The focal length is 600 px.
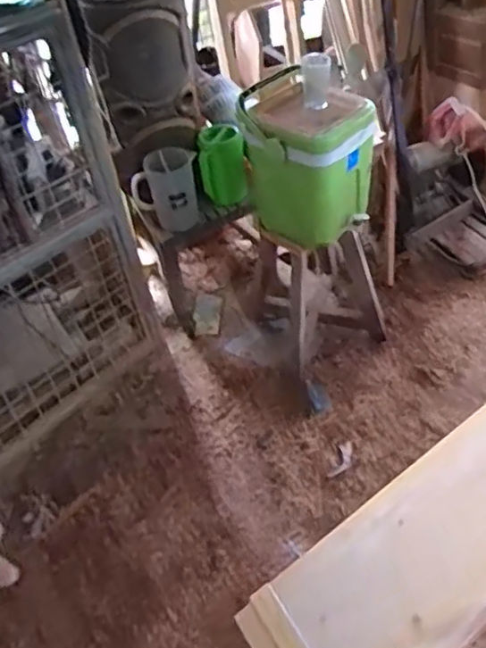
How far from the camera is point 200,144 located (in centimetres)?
168.1

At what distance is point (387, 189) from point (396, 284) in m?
0.38

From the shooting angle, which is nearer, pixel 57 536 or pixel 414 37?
pixel 57 536

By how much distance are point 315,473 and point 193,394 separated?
0.41 m

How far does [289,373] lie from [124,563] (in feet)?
2.03

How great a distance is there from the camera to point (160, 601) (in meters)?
1.50

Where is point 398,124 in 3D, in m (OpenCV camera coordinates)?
(0.550, -0.707, 1.997)

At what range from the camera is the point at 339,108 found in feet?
4.54

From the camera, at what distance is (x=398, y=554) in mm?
655

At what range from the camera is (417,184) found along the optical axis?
2.15 meters

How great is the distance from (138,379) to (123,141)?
26.93 inches

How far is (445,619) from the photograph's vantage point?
2.000ft

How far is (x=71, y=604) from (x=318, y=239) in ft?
3.21

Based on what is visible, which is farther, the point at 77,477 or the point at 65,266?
the point at 77,477

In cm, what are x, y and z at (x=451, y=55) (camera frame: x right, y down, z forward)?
(79.2, -101.3, 206.4)

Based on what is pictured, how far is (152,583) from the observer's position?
154.0 centimetres

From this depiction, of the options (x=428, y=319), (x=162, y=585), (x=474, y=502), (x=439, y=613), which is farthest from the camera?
(x=428, y=319)

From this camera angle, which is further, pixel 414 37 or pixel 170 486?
pixel 414 37

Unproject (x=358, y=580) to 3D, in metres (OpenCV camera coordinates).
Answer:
(0.117, 0.240, 0.643)

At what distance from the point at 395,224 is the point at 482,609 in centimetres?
161.0

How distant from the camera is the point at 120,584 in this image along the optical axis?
1549 mm

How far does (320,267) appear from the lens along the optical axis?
1.99 m

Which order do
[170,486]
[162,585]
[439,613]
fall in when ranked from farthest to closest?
[170,486] → [162,585] → [439,613]
